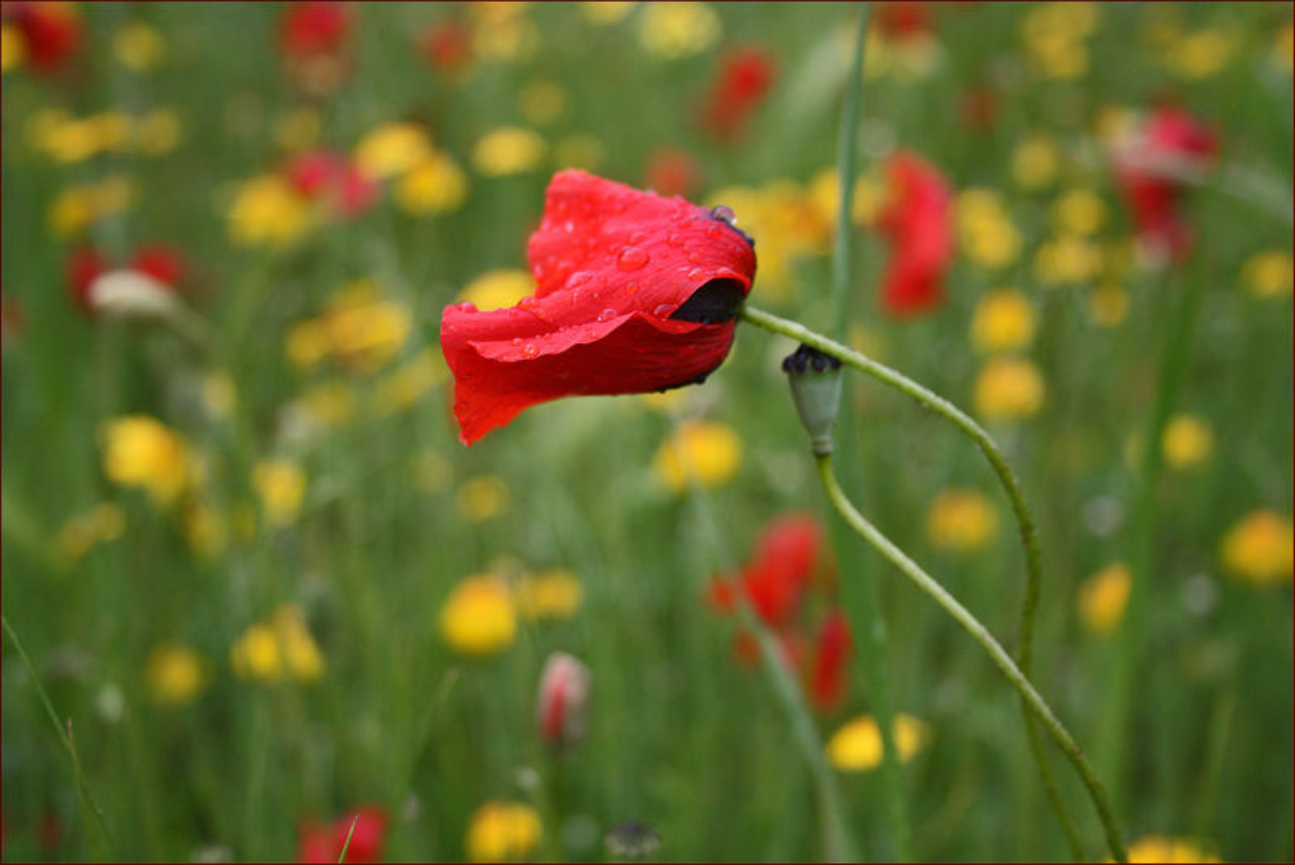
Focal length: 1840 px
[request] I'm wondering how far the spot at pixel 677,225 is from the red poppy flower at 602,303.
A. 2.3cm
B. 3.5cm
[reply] A
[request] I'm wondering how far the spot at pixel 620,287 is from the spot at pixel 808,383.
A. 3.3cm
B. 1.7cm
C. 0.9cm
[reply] A
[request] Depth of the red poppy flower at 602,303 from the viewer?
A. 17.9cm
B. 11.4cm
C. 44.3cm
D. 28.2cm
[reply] D
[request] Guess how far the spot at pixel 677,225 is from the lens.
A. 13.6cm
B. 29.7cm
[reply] B
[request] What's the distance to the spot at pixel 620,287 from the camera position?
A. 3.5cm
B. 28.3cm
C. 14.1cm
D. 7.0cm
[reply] B
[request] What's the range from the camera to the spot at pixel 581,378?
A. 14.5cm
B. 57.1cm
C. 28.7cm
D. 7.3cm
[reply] C
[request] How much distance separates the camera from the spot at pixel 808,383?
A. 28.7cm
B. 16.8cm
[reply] A
